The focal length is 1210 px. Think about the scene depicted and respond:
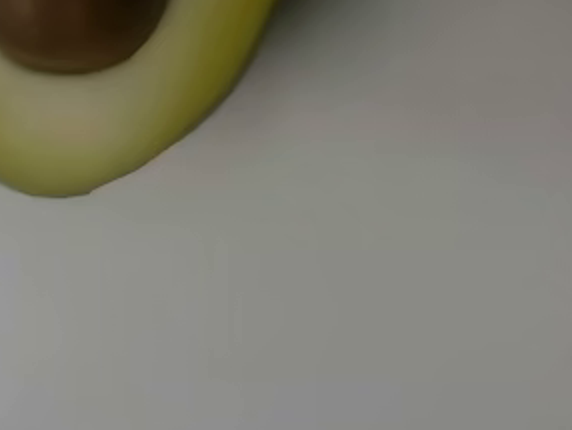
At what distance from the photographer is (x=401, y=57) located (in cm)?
24.8

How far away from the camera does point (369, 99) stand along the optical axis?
0.252 m

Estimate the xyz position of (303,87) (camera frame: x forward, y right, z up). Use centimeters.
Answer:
(25.3, 0.4, 2.7)

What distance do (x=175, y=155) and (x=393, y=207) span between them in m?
0.048

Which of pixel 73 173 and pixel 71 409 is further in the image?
pixel 71 409

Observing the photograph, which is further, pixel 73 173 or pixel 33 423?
pixel 33 423

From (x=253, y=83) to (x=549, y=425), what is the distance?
99mm

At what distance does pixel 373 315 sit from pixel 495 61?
2.39 inches

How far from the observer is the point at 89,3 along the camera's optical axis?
0.208 metres

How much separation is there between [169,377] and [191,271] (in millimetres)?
26

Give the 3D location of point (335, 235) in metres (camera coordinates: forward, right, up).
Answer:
(0.261, 0.011, -0.004)

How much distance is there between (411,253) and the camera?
0.853 feet

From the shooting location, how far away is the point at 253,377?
273 millimetres

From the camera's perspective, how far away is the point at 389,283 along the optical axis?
263mm

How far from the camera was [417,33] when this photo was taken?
247 millimetres

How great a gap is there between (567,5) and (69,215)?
0.114 m

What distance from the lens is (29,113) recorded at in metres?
0.224

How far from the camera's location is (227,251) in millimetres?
265

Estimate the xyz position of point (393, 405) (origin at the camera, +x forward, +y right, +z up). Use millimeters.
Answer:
(271, 24, -42)

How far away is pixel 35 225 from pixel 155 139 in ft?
0.196
